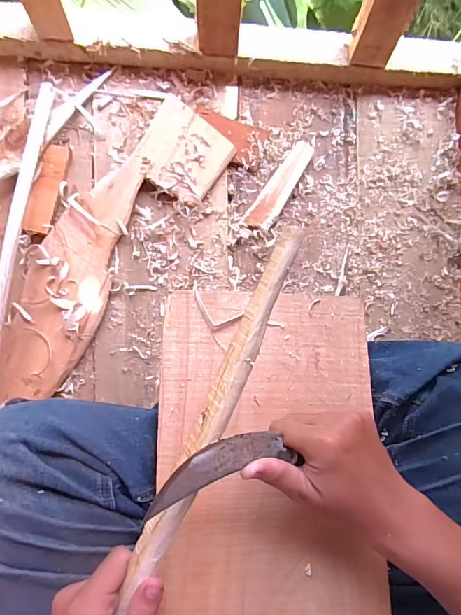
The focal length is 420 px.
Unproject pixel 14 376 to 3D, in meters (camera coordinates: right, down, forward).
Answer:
(-0.269, 0.089, 0.529)

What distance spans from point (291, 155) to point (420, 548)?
19.80 inches

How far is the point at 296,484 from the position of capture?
0.272m

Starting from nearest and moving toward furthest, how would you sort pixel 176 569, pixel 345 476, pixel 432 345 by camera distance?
pixel 345 476 → pixel 176 569 → pixel 432 345

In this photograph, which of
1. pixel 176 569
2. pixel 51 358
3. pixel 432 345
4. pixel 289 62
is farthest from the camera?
pixel 289 62

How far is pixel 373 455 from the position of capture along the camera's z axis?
11.41 inches

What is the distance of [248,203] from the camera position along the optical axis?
59.7 centimetres

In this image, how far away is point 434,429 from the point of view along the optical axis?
36.8 cm

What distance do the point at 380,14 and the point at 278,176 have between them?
21.0 centimetres

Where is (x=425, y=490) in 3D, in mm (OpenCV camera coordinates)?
(180, 168, 360)

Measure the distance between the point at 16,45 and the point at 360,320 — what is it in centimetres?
55.2

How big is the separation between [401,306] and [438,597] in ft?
1.256

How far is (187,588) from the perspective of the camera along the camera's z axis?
1.027 ft

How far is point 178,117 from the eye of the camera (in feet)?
1.904

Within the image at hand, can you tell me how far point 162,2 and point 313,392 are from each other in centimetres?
125.5

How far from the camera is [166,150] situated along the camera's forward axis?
574mm

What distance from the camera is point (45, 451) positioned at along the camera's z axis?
32.1cm

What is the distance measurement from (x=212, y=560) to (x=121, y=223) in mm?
414

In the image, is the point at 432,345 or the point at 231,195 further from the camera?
the point at 231,195

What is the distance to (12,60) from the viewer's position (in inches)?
23.67

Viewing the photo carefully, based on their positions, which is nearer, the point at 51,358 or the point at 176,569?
the point at 176,569

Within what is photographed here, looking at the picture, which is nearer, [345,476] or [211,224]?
[345,476]

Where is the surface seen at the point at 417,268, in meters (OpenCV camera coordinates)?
(0.266, -0.054, 0.588)
